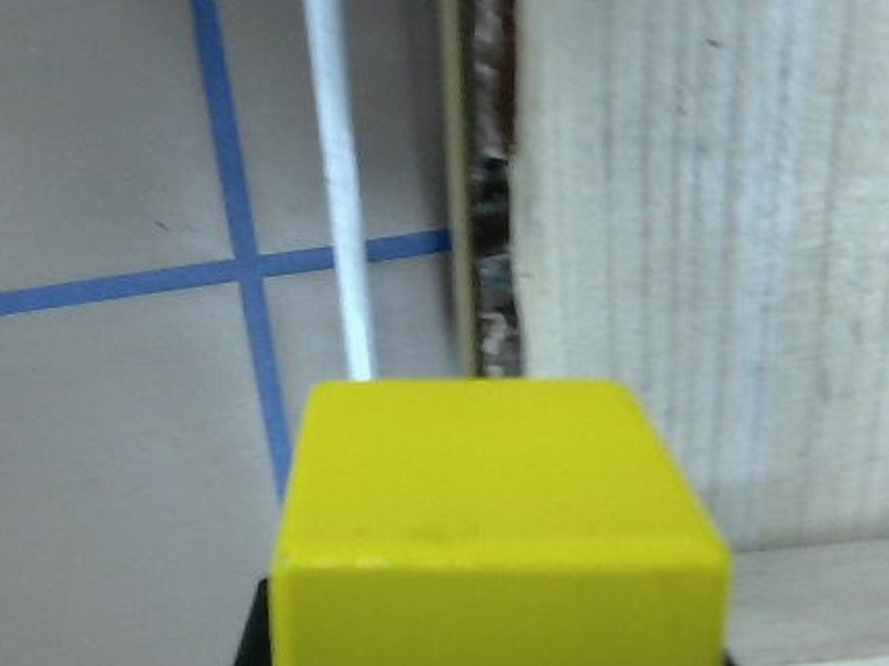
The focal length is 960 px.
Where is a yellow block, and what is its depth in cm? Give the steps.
Pixel: (500, 573)
Opposite edges: (271, 599), (723, 599)
Size in pixels = 723 − 271 = 452 px
Real size ≈ 5.1 cm
Depth = focal length × real size ÷ size in pixels = 960 × 5.1 ÷ 452 = 10.8 cm
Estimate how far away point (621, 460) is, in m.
0.126
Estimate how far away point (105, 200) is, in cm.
37.5
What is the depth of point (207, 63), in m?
0.358
